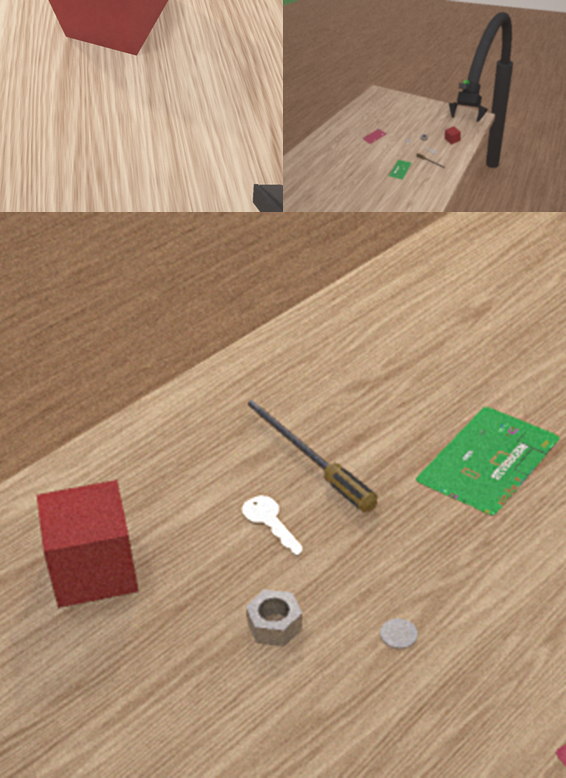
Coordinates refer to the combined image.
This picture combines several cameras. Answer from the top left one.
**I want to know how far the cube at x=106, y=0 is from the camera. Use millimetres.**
The distance between the lens and the cube at x=106, y=0 is 156 mm.

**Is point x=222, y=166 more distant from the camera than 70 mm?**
yep

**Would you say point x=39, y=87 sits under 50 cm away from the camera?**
yep

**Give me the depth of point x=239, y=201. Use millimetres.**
The distance between the lens and point x=239, y=201 is 137 mm.

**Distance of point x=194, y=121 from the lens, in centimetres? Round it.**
The estimated depth of point x=194, y=121 from the camera is 16 cm.

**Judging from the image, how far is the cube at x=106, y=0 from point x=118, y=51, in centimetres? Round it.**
The segment joining the cube at x=106, y=0 and point x=118, y=51 has a length of 3 cm.

